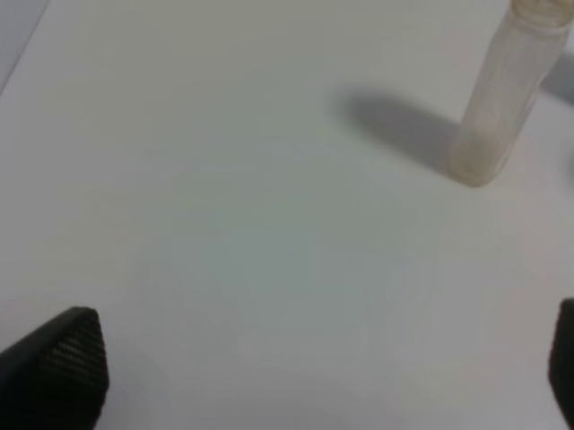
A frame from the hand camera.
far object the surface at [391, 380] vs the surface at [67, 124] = surface at [67, 124]
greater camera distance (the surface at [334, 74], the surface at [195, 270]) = surface at [334, 74]
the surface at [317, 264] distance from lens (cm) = 35
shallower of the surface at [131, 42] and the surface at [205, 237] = surface at [205, 237]
